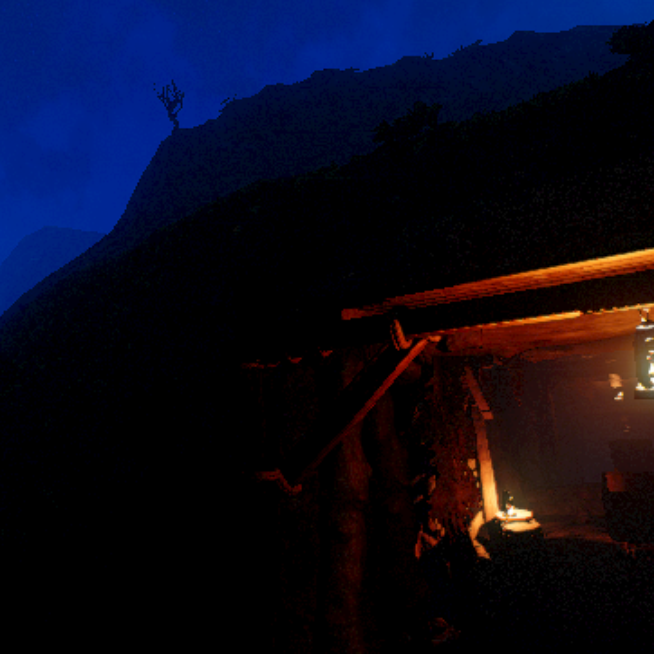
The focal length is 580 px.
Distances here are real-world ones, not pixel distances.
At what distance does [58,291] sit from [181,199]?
18275 mm

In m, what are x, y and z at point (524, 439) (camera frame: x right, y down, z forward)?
(6.28, 3.66, 19.93)

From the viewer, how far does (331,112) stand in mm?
34922

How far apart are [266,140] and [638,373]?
3392cm

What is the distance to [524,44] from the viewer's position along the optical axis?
3902cm

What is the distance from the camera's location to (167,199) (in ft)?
117

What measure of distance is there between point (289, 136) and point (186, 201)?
23.8 ft

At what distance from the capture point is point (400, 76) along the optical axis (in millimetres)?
36766

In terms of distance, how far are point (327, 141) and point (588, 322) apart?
29.0 meters

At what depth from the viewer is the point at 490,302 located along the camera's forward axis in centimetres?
391

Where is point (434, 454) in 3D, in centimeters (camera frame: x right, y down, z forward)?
(152, 185, 874)

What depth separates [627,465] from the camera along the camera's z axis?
58.4 feet

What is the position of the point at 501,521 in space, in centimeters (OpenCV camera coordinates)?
(291, 331, 1040)

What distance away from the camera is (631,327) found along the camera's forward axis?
570cm

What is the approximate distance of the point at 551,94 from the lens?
9862 mm

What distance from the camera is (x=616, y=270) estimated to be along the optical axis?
5010 mm

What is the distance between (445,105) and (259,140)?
11.0 meters
